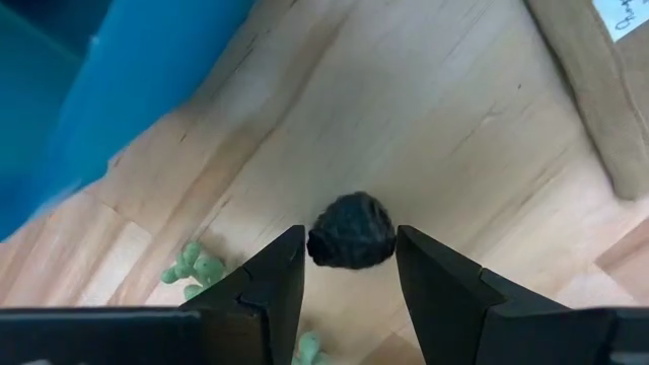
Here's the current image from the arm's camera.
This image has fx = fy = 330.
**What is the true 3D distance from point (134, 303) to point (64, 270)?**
2.7 cm

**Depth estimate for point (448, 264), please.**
7.7 cm

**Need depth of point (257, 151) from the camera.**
10.4 cm

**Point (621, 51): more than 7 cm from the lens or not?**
yes

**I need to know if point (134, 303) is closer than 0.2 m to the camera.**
yes

